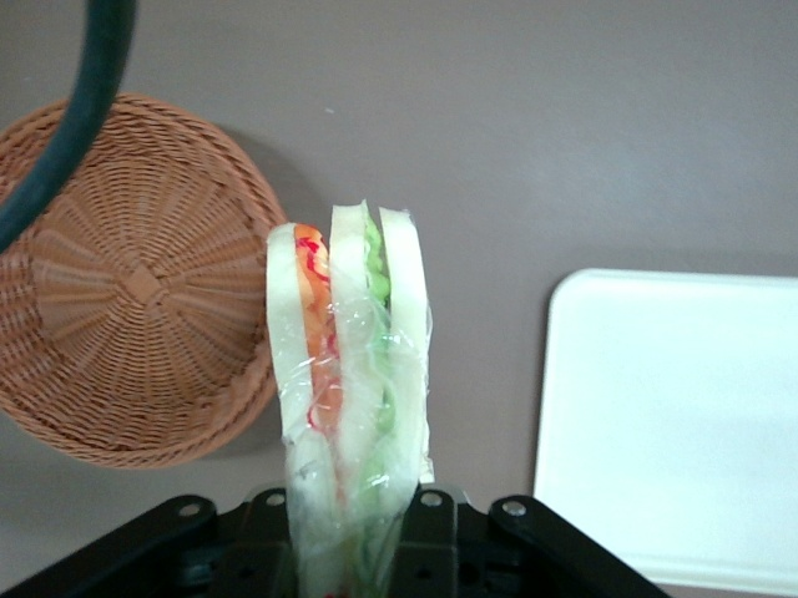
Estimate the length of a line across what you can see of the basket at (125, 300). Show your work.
Physical size ≈ 28.8 cm
Opposite edges: (129, 468), (150, 98)
Size in pixels = √((150 − 129)² + (468 − 98)²) = 371 px
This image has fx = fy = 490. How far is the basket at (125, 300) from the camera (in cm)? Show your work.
Distance = focal length × physical size / size in pixels = 490 × 28.8 / 371 = 38.0 cm
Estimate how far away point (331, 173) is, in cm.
40.2
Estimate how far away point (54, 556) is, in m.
0.469
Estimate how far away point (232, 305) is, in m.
0.405
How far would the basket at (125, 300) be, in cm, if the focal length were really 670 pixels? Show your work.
Distance = focal length × physical size / size in pixels = 670 × 28.8 / 371 = 52.0 cm
